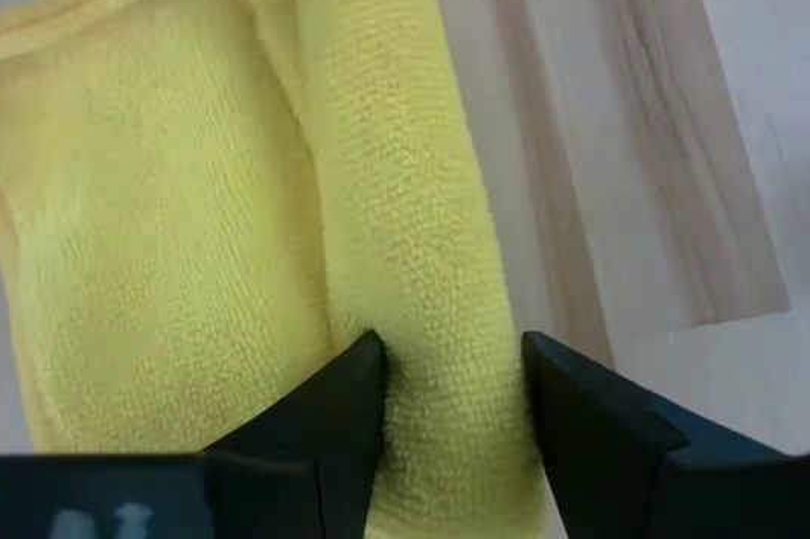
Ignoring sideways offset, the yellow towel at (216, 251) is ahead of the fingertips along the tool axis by 2 cm.
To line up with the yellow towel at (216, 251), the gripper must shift left.
